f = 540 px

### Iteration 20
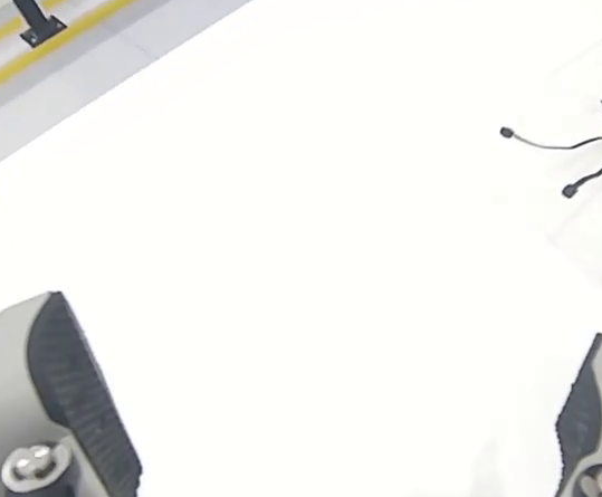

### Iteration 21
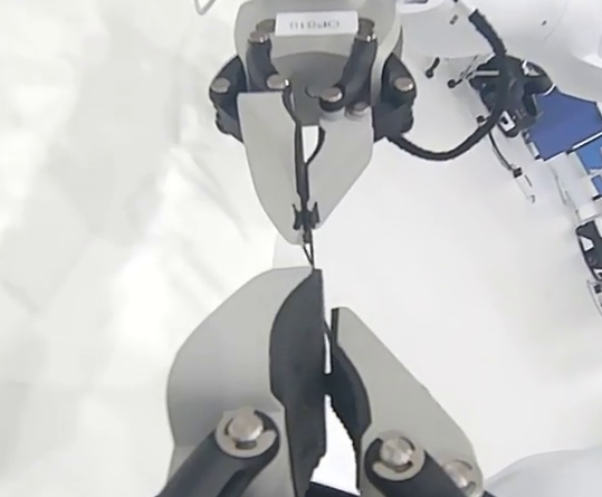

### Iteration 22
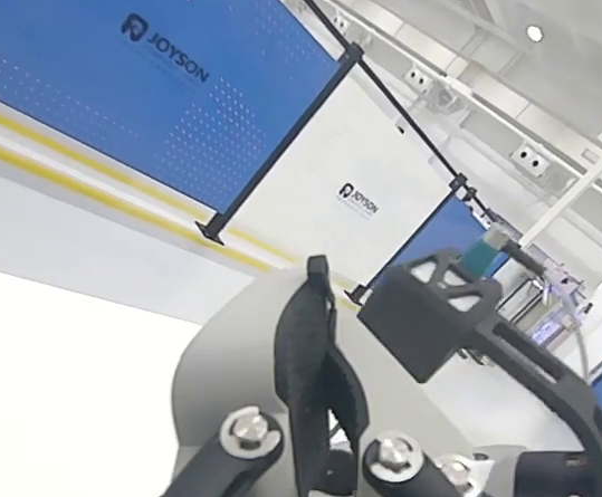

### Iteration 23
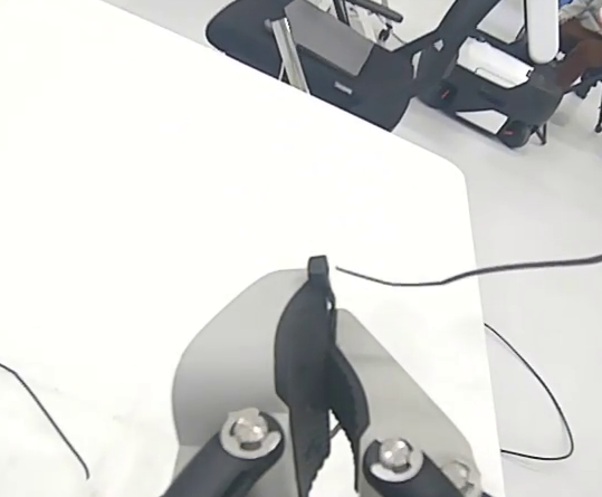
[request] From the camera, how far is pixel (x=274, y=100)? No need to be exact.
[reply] 64 centimetres.
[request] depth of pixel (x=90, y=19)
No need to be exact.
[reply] 61 centimetres.
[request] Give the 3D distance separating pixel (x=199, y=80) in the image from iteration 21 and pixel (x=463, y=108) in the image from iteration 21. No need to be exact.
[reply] 374 centimetres.
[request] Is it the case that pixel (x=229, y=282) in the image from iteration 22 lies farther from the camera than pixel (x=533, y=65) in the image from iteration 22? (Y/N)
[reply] N.
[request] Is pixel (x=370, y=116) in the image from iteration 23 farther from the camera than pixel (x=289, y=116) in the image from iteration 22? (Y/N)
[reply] N.
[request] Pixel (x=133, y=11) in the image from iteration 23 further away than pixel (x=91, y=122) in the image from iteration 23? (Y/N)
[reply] Y.
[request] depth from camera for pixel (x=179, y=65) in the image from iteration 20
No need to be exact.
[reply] 42 centimetres.
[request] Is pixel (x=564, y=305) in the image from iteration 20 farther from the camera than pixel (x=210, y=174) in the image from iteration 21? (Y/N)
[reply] N.
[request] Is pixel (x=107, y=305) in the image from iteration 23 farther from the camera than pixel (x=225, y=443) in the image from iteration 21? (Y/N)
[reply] Y.
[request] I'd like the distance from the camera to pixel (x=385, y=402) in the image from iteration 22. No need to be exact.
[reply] 10 centimetres.
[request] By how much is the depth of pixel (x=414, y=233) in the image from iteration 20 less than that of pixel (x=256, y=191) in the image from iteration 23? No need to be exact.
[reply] 22 centimetres.
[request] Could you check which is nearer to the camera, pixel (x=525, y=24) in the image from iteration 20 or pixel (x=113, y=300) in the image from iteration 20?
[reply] Pixel (x=113, y=300) in the image from iteration 20.
